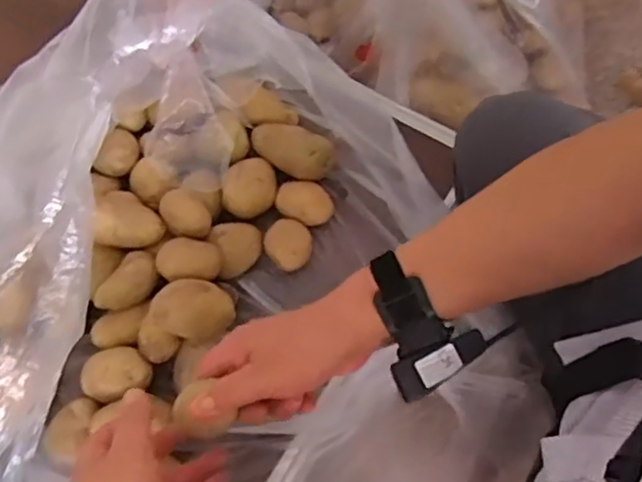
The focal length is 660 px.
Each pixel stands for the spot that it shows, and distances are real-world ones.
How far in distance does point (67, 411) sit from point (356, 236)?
331 mm

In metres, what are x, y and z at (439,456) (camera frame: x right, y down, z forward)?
(0.107, 0.193, 0.589)

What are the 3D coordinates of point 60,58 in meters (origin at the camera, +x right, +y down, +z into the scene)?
(-0.223, -0.156, 0.568)

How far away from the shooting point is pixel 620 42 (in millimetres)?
1105

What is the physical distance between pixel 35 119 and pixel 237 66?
0.252 m

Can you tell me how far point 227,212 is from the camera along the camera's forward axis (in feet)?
2.285

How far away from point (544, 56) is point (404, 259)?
2.398ft

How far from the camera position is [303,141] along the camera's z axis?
697 mm

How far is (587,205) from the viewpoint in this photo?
41.0 centimetres

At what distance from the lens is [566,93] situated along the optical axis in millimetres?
1047

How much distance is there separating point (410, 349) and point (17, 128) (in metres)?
0.377

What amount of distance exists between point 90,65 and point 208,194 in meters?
0.189

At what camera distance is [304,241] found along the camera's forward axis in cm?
68.5

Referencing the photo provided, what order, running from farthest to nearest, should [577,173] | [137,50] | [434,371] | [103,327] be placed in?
[103,327], [137,50], [434,371], [577,173]

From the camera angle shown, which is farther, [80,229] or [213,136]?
[213,136]

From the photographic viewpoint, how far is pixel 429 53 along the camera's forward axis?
0.999 meters

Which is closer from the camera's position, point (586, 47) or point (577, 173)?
point (577, 173)

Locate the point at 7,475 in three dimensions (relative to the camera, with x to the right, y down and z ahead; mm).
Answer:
(-267, 200, 574)

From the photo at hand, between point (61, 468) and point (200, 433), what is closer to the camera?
point (200, 433)

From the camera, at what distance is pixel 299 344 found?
46.8 cm

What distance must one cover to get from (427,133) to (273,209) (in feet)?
0.684

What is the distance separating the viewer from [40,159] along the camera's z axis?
0.565 m

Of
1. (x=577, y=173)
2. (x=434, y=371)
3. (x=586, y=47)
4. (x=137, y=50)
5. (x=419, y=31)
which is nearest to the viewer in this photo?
(x=577, y=173)
